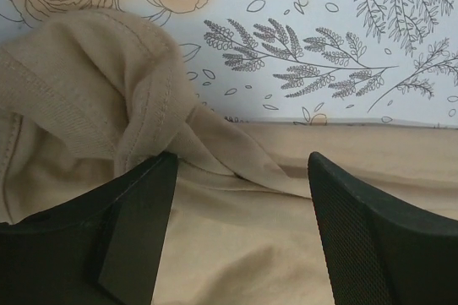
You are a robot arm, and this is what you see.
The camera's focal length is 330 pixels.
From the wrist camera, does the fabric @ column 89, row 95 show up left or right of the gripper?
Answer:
left
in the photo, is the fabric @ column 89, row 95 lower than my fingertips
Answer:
no
